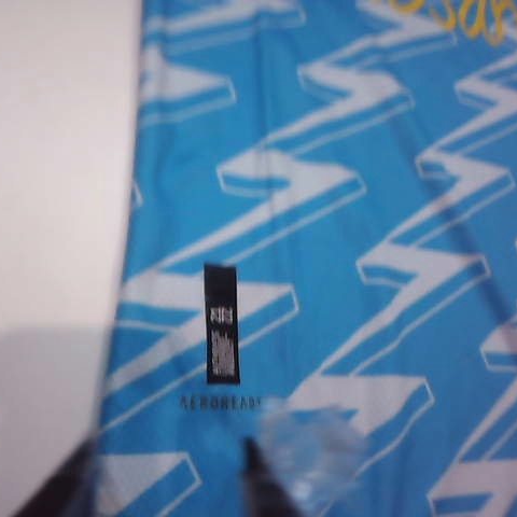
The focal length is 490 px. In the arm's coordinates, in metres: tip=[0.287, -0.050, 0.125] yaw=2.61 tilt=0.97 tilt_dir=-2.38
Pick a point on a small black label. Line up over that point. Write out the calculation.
Small black label: pixel (222, 323)
Going straight down, the gripper lands at: (89, 462)
Error right in the picture ≈ 0.049 m
Error up in the picture ≈ 0.058 m
Picture right, in the arm's axes = (cos(yaw), sin(yaw)) = (cos(2.61), sin(2.61)) = (-0.862, 0.507)
Picture up, in the arm's axes = (-sin(yaw), cos(yaw)) = (-0.507, -0.862)
Move = error right * picture right + error up * picture up = 0.049 * (-0.862, 0.507) + 0.058 * (-0.507, -0.862) = (-0.072, -0.025) m
Goal = tip + move = (0.287, -0.050) + (-0.072, -0.025) = (0.215, -0.075) m
Length of the move = sqrt((-0.072)^2 + (-0.025)^2) = 0.076 m
Lined up before moving (within 0.02 m)? 0.076 >= 0.02, so no
